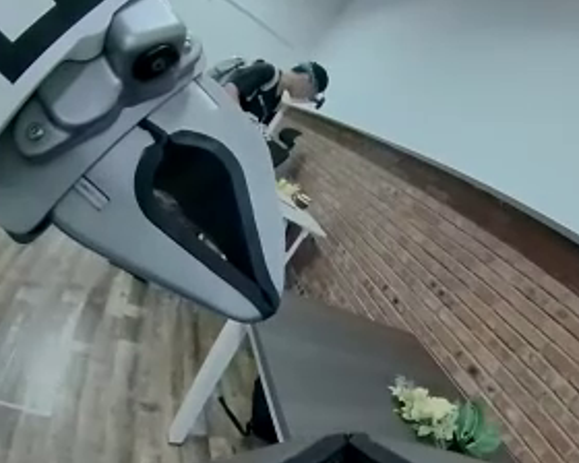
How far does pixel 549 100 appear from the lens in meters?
0.982

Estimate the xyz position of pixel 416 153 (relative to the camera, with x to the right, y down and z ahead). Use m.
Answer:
(0.649, -0.424, 1.554)

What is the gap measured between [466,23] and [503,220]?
140.9 cm

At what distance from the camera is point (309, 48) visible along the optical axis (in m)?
4.109

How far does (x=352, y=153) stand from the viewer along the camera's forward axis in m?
2.364

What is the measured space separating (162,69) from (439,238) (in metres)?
1.441

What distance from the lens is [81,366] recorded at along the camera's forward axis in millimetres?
1129

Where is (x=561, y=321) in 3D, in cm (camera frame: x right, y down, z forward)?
(87.7, 26.7, 74.9)

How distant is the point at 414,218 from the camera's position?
1540 mm

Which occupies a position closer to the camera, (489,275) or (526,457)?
(526,457)

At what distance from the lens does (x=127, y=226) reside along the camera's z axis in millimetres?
123

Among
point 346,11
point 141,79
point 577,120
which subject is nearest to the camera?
point 141,79

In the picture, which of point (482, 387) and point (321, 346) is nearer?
point (321, 346)

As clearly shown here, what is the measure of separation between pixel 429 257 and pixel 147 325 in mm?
1440

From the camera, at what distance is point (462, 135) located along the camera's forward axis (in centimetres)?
132.5

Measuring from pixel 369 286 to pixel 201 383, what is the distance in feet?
3.260

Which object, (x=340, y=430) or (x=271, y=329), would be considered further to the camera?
(x=271, y=329)

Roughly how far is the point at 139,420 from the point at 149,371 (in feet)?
0.860

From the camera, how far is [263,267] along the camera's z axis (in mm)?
155

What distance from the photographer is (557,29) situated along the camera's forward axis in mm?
1046

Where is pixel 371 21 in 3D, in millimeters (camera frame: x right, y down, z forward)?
(742, -2187, 2935)

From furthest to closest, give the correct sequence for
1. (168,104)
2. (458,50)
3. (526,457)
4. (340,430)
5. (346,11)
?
1. (346,11)
2. (458,50)
3. (526,457)
4. (340,430)
5. (168,104)

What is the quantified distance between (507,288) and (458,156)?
2.138 ft
